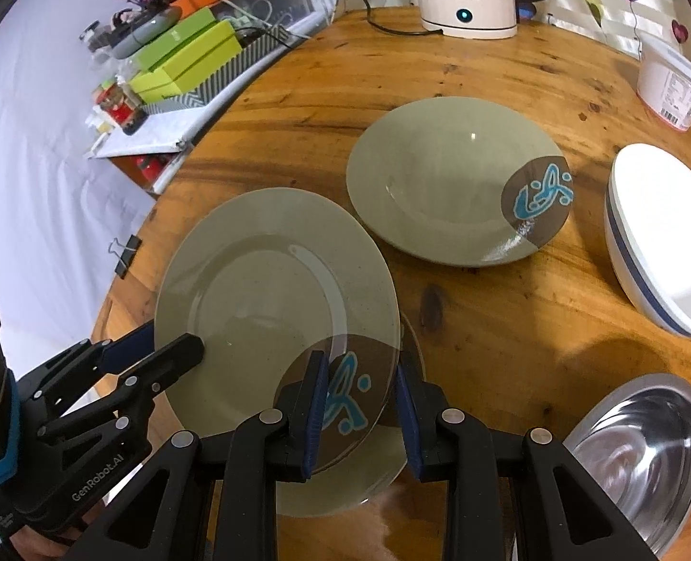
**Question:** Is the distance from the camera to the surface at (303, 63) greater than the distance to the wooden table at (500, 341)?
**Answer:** Yes.

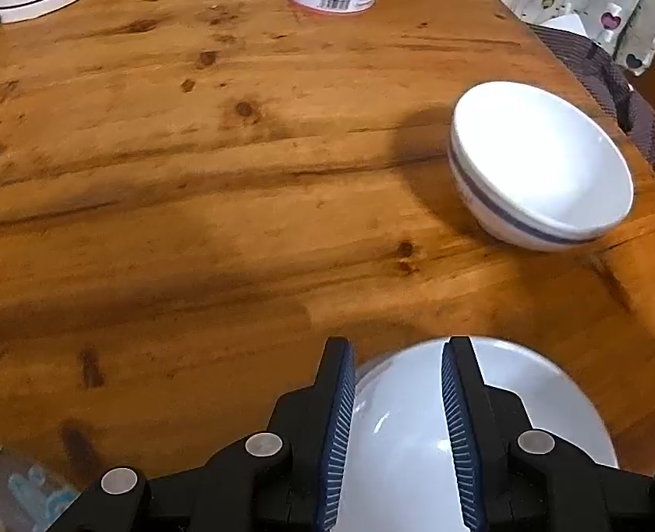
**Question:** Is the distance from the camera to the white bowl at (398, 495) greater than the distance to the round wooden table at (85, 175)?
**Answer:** No.

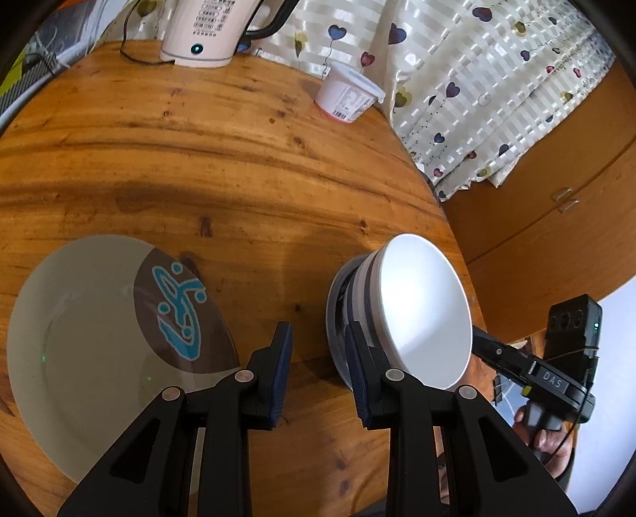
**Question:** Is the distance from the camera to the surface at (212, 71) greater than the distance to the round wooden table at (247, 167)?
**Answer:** Yes.

